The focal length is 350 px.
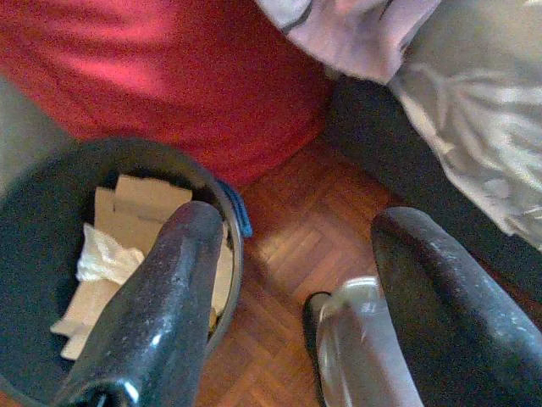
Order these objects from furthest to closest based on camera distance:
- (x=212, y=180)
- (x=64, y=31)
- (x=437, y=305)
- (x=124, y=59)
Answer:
(x=212, y=180) → (x=124, y=59) → (x=64, y=31) → (x=437, y=305)

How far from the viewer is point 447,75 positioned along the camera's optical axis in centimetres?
34.8

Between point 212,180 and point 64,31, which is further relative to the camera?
point 212,180

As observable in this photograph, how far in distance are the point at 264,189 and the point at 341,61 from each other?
1.141ft

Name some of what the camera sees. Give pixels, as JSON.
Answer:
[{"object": "round dark bin", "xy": [25, 220]}]

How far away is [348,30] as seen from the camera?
312mm

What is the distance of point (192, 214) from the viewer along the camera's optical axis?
0.09 meters

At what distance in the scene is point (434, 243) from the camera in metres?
0.07

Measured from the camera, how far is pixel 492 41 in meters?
0.30

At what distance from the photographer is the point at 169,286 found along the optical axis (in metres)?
0.06

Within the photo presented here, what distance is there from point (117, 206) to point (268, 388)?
389 millimetres

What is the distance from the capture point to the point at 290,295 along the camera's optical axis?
2.015 feet

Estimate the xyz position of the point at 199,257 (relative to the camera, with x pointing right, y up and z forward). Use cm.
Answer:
(-1.5, -1.1, 7.3)

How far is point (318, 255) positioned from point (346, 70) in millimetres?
359

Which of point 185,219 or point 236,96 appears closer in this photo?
point 185,219

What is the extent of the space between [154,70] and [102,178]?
18.2 cm

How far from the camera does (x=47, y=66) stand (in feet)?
0.92

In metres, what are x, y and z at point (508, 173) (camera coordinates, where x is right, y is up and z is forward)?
(0.264, 0.034, 0.372)
